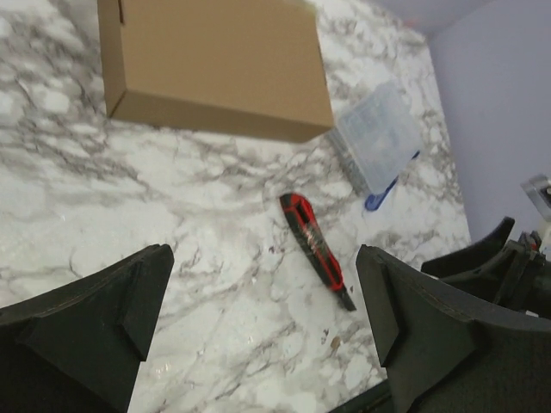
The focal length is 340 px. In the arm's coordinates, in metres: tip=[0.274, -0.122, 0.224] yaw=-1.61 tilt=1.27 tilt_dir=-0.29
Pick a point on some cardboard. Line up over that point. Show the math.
Cardboard: pixel (226, 66)
Going straight down, the gripper lands at: (127, 285)
Offset right in the picture ≈ 0.049 m
Offset up in the picture ≈ 0.220 m
Picture right, in the arm's axes = (cos(yaw), sin(yaw)) = (cos(-1.61), sin(-1.61)) = (-0.039, -0.999)
Picture up, in the arm's axes = (-sin(yaw), cos(yaw)) = (0.999, -0.039)
Move = offset right × picture right + offset up × picture up = 0.049 × (-0.039, -0.999) + 0.220 × (0.999, -0.039) = (0.218, -0.058) m
Goal = tip + move = (0.274, -0.122) + (0.218, -0.058) = (0.492, -0.180) m
Length of the move = √(0.218² + (-0.058)²) = 0.226 m
Lined up before moving (within 0.02 m)? 0.226 ≥ 0.02, so no
